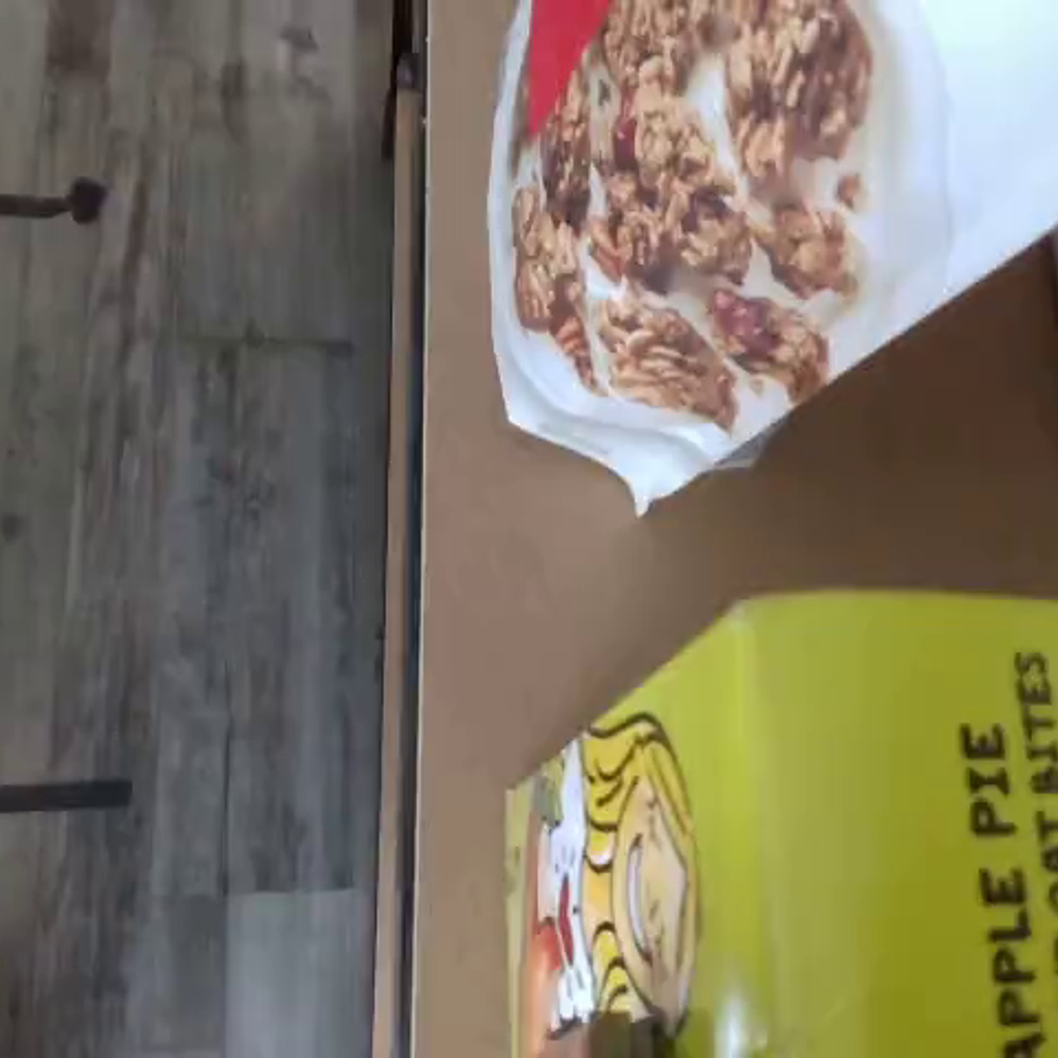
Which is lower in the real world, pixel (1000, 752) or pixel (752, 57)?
Pixel (752, 57)
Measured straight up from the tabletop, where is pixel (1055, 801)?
15.4 cm
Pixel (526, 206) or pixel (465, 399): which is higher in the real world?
Pixel (526, 206)
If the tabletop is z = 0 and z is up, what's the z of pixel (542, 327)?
3.3 cm
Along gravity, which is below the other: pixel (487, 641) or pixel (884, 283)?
Pixel (487, 641)
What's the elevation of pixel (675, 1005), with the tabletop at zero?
12.0 cm
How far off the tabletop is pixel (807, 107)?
11.9 cm
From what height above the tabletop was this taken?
26.2 cm
